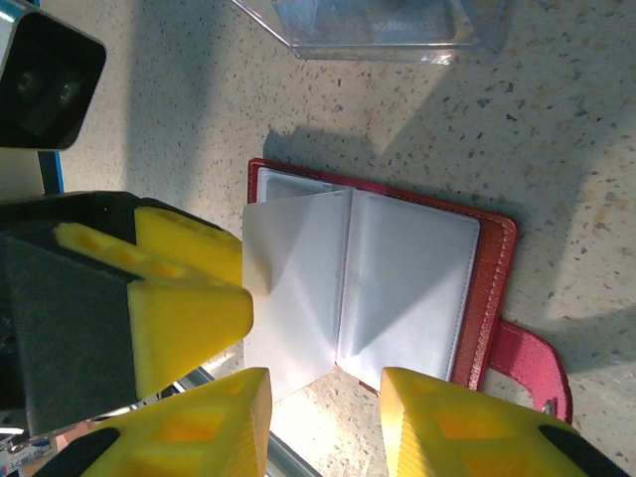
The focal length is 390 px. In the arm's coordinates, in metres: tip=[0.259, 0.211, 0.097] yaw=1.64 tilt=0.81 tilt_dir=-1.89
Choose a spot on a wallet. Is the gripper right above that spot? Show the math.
Wallet: at (370, 277)
Going straight down, the gripper lands at: (469, 303)
Gap right in the picture: about -0.047 m
Gap up in the picture: about 0.002 m
Picture right, in the arm's axes = (cos(yaw), sin(yaw)) = (cos(1.64), sin(1.64)) = (-0.069, 0.998)
Picture up, in the arm's axes = (-sin(yaw), cos(yaw)) = (-0.998, -0.069)
Move = gap right * picture right + gap up * picture up = -0.047 * (-0.069, 0.998) + 0.002 * (-0.998, -0.069) = (0.001, -0.047) m
Target = tip + move = (0.259, 0.211) + (0.001, -0.047) = (0.260, 0.164) m
Distance to move = sqrt(0.001^2 + (-0.047)^2) = 0.047 m
Lined up (within 0.02 m)? 0.047 >= 0.02, so no
